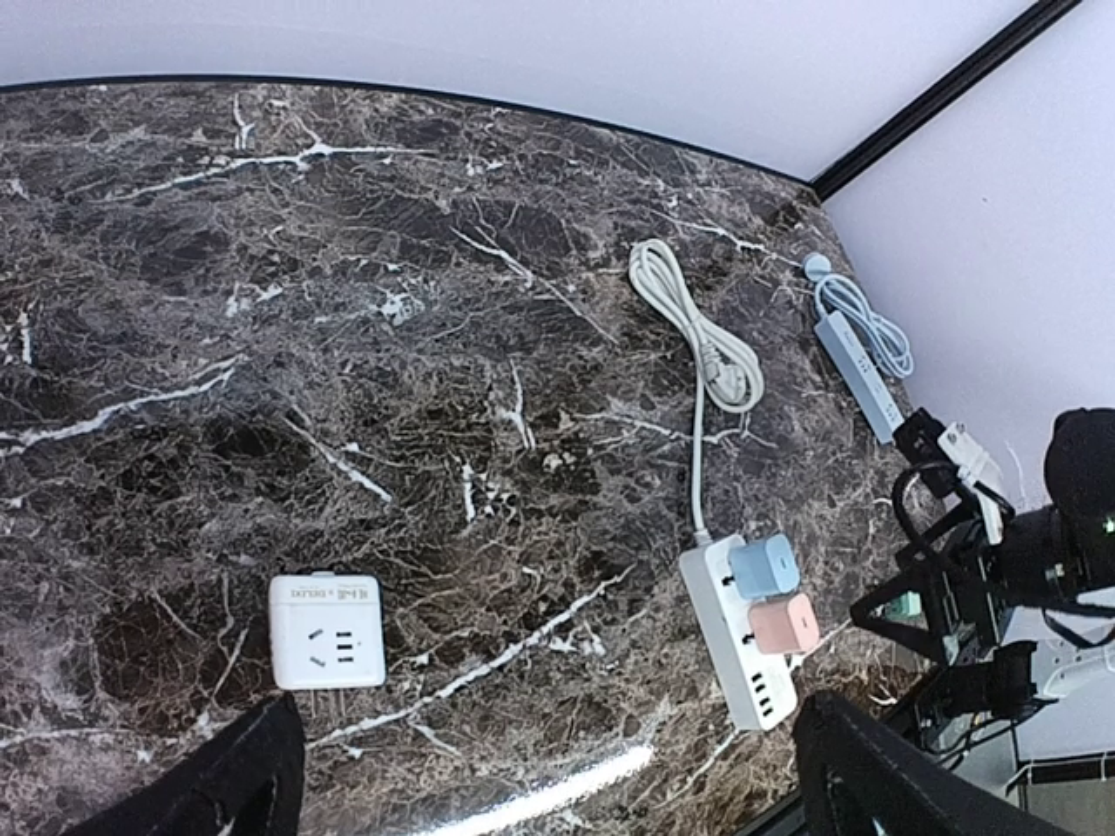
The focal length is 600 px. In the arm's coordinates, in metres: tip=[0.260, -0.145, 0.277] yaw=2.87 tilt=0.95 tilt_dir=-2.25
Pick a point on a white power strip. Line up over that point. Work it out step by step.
White power strip: at (756, 683)
Going straight down, the gripper lands at: (348, 690)
Offset right in the image ~ 0.305 m
Offset up in the image ~ -0.006 m
Image right, in the arm's axes = (cos(yaw), sin(yaw)) = (cos(2.87), sin(2.87)) = (-0.963, 0.268)
Image up, in the arm's axes = (-sin(yaw), cos(yaw)) = (-0.268, -0.963)
Move = offset right * image right + offset up * image up = 0.305 * (-0.963, 0.268) + (-0.006) * (-0.268, -0.963) = (-0.292, 0.088) m
Target = tip + move = (0.260, -0.145) + (-0.292, 0.088) = (-0.032, -0.057) m
Distance to move = sqrt((-0.292)**2 + 0.088**2) = 0.305 m
Lined up to begin with (within 0.02 m)? 0.305 >= 0.02, so no
